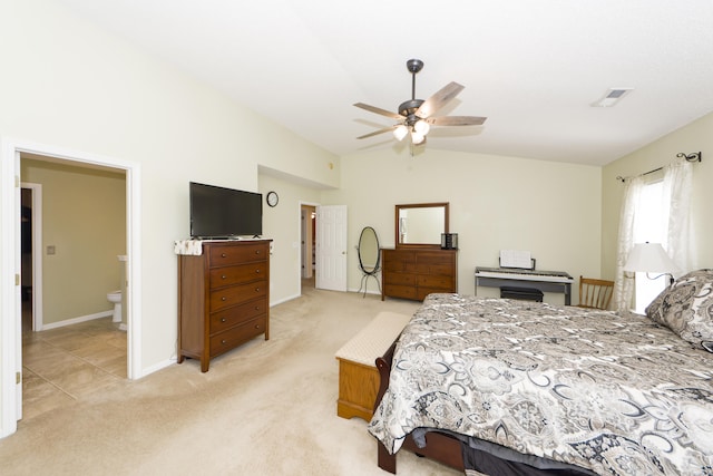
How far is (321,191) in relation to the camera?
253 inches

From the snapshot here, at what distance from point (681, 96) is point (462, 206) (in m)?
3.14

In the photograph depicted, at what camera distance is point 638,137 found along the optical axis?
2.94m

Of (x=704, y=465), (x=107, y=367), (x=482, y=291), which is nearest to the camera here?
(x=704, y=465)

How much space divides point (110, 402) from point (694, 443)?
3.46 metres

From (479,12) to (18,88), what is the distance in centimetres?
306

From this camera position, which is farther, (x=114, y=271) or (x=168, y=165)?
(x=114, y=271)

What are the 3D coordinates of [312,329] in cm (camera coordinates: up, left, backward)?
(-129, 62, -381)

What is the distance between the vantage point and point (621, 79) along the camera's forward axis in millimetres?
1958

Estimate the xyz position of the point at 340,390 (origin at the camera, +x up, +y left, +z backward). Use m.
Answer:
(-1.14, 0.12, -2.01)

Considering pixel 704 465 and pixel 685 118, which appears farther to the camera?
pixel 685 118

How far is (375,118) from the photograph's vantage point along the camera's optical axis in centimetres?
390

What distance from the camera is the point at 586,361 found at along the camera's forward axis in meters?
1.42

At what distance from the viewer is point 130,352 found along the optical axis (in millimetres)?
2465

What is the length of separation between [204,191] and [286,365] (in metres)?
1.99

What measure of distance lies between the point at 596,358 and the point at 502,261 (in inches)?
142

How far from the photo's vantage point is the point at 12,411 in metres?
1.80

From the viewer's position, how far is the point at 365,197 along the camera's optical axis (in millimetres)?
6000

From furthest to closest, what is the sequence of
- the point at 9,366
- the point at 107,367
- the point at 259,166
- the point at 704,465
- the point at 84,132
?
1. the point at 259,166
2. the point at 107,367
3. the point at 84,132
4. the point at 9,366
5. the point at 704,465

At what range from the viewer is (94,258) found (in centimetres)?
412

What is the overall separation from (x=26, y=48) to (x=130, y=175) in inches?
38.2

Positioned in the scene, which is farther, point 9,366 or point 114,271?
point 114,271

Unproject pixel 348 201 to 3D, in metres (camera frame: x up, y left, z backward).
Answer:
(0.85, 0.19, -6.20)
